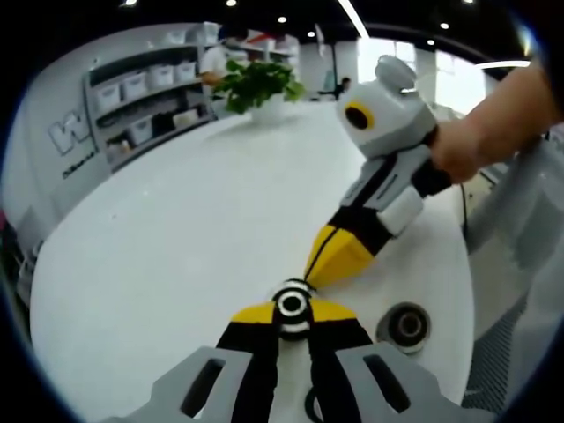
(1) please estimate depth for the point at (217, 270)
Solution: 173 millimetres
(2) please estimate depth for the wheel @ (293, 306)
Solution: 116 millimetres
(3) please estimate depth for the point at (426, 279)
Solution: 136 millimetres
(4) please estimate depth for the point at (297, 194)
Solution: 263 millimetres
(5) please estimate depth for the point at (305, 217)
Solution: 224 millimetres
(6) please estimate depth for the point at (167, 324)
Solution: 124 millimetres
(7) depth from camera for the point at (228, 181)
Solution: 320 millimetres
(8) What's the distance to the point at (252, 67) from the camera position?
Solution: 529 millimetres
